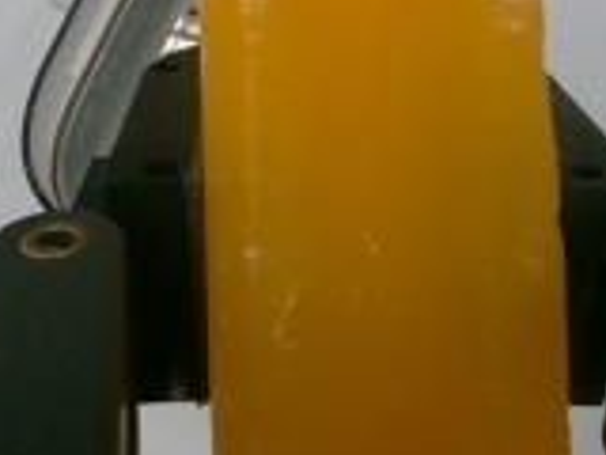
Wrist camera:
Given the point at 157,36 and the point at 437,358, return the one farther from the camera.
=> The more distant is the point at 157,36.
The point at 588,343 further away than the point at 32,335?
=> yes
How far is the point at 354,441 from me, looking through this camera, in mm? Roughly is fine.
=> 77 millimeters or so.
How far does the point at 354,441 sit from the point at 437,358, in mm? Roughly is fine.
=> That's roughly 11 millimeters.
